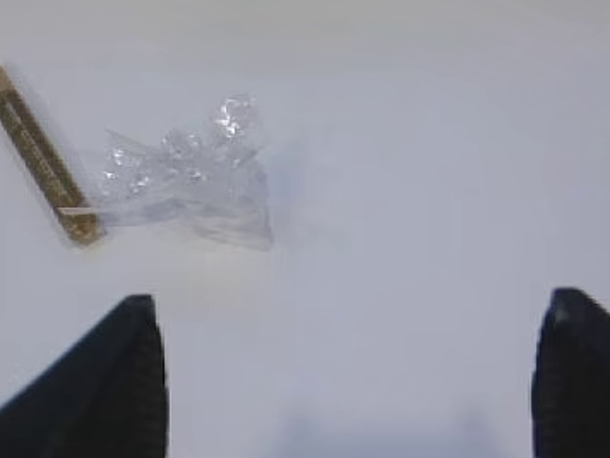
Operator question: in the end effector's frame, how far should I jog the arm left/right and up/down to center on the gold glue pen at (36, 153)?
Shift 140 millimeters to the left and 96 millimeters down.
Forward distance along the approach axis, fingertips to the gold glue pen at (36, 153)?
The gold glue pen at (36, 153): 261 millimeters.
